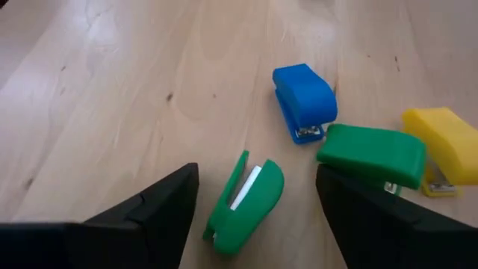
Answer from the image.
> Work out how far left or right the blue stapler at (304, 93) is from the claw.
The left-right offset of the blue stapler at (304, 93) with respect to the end effector is 16 millimetres right.
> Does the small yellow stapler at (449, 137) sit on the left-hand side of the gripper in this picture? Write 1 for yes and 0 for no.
0
